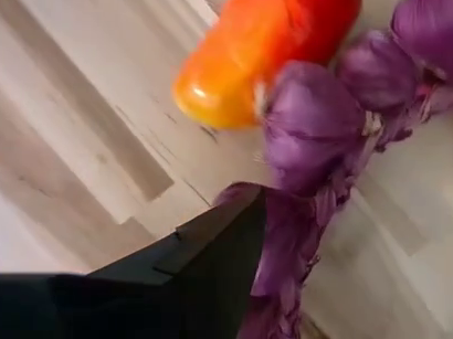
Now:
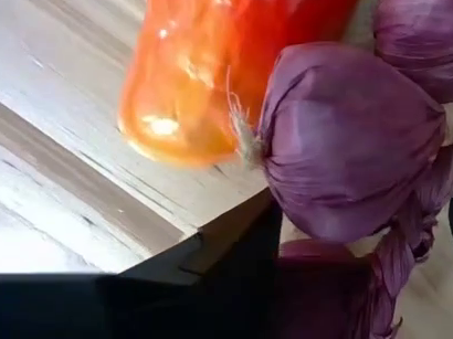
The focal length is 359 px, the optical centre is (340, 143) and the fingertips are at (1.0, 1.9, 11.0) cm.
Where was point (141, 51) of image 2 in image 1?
[203, 47]
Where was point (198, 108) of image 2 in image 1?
[233, 85]
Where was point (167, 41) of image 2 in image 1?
[226, 44]
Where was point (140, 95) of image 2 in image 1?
[196, 72]
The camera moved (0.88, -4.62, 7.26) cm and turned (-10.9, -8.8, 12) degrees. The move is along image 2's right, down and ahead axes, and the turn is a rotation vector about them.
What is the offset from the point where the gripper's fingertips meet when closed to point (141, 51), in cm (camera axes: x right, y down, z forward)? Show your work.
Same point in image 1: (203, 47)
Lens distortion: small
With the camera's turn undone = (203, 47) rotated by (10.9, 8.8, -12) degrees = (232, 3)
Shift in x = 232 - 141 = 91 px
Pixels from centre = 232 - 340 = -108 px
Depth = (focal length * move right - pixels from centre * move ahead) / shift = (359 * 0.88 - (-108) * 7.26) / 91 = (315.92 - (-784.08)) / 91 = 1100 / 91 = 12.1 cm
Right of the camera = (x - centre x) * depth / focal length = (141 - 340) * 12.1 / 359 = -6.7 cm
Down from the camera = (y - centre y) * depth / focal length = (51 - 143) * 12.1 / 359 = -3.1 cm
Offset = (right, down, depth) - fingertips = (-6.7, -3.1, 12.1) - (1.0, 1.9, 11.0) = (-7.7, -5.0, 1.1) cm
Between the fingers? no
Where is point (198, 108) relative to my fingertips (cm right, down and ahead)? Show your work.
Same point in image 1: (233, 85)
Lens distortion: small
With the camera's turn undone = (233, 85) rotated by (10.9, 8.8, -12) degrees = (270, 34)
Shift in y = 34 - 108 = -74 px
Pixels from centre = 34 - 143 = -109 px
Depth = (focal length * move down - pixels from centre * move ahead) / shift = (359 * (-4.62) - (-109) * 7.26) / (-74) = (-1658.58 - (-791.34)) / (-74) = -867.24 / (-74) = 11.7 cm
Right of the camera = (x - centre x) * depth / focal length = (198 - 340) * 11.7 / 359 = -4.6 cm
Down from the camera = (y - centre y) * depth / focal length = (108 - 143) * 11.7 / 359 = -1.1 cm
Offset = (right, down, depth) - fingertips = (-4.6, -1.1, 11.7) - (1.0, 1.9, 11.0) = (-5.6, -3.0, 0.7) cm
Between the fingers? no
